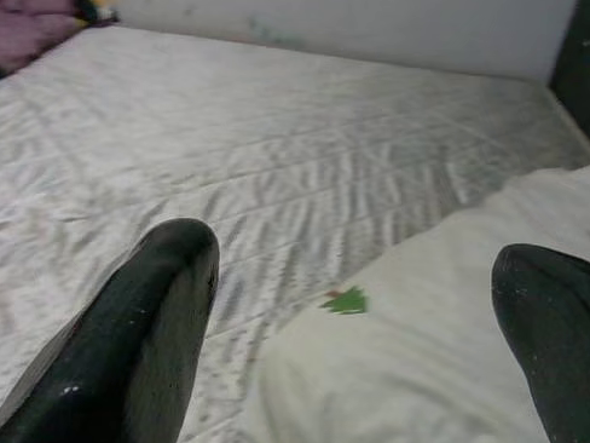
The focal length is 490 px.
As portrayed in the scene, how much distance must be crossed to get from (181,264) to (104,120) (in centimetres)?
99.4

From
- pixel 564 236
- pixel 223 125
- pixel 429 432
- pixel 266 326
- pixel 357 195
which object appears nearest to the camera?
pixel 429 432

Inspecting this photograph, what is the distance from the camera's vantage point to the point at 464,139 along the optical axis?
3.390ft

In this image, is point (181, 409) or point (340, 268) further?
point (340, 268)

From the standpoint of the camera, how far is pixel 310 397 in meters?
0.41

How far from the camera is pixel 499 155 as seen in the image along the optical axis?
3.234 feet

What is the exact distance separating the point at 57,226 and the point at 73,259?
0.08 metres

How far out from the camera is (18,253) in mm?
662

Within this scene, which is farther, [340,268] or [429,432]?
[340,268]

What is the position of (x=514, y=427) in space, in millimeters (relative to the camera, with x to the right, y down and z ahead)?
(151, 142, 329)

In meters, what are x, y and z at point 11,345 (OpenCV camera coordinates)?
(-0.302, 0.133, 0.544)

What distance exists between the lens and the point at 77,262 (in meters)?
0.65

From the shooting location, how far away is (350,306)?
1.472 feet

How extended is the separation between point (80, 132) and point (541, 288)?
98.2cm

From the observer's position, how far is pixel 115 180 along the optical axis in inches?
32.05

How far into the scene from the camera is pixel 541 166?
958 millimetres

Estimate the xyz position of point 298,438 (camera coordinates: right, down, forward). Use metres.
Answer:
(0.003, 0.182, 0.411)

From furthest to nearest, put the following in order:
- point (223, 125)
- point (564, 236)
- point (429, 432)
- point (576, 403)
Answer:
point (223, 125) > point (564, 236) > point (429, 432) > point (576, 403)

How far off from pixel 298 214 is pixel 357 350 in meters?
0.38

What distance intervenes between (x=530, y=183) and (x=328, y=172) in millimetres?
354

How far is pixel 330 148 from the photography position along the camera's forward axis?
0.95 m

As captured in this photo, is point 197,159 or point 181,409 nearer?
point 181,409

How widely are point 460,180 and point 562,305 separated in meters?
0.86
